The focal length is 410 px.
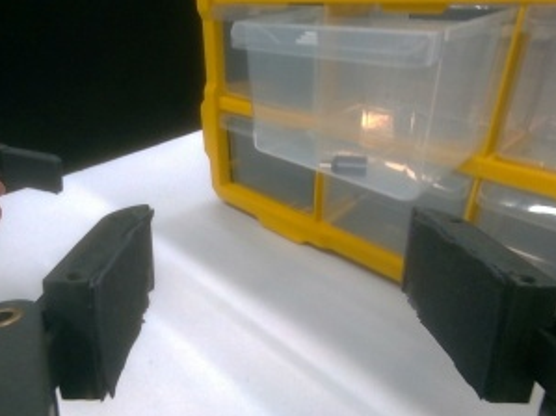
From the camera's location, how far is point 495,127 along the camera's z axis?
24.3 centimetres

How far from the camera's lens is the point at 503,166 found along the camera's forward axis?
246 millimetres

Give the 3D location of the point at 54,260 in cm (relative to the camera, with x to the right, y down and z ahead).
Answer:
(-20.5, 4.9, 35.4)

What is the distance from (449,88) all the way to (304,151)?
0.09 metres

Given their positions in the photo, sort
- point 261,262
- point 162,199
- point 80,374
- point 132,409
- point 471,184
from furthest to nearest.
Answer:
point 162,199
point 261,262
point 471,184
point 132,409
point 80,374

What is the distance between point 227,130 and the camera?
0.41m

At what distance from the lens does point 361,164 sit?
22.1cm

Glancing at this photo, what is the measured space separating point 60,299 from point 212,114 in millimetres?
356

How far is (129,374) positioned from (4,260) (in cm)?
19.4

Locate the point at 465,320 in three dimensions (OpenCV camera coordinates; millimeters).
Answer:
(36, 22, 82)

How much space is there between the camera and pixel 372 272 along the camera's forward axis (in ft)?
1.14

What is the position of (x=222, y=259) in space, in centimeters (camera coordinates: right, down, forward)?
(-5.1, 4.6, 36.2)

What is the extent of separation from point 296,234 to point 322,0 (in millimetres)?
195

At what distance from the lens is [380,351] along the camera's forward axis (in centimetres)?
27.6

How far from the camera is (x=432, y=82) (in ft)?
0.59

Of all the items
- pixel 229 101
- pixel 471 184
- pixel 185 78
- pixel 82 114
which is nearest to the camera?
pixel 471 184

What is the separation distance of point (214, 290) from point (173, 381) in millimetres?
87

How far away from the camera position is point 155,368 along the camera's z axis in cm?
25.9

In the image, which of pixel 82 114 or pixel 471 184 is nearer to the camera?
pixel 471 184

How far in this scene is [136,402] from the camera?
0.777 ft

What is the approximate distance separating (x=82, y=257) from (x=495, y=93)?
0.776 ft

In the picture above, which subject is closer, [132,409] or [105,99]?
[132,409]
